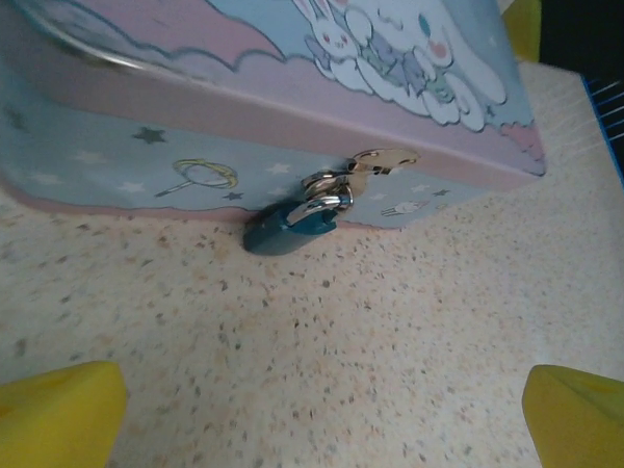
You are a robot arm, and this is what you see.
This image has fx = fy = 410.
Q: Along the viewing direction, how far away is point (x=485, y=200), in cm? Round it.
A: 28 centimetres
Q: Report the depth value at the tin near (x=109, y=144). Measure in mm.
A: 84 millimetres
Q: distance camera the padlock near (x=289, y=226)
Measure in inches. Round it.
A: 5 inches
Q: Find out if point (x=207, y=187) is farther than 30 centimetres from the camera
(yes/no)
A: no
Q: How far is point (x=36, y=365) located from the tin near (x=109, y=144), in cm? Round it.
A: 6 centimetres
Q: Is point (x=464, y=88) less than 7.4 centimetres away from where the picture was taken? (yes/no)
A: no
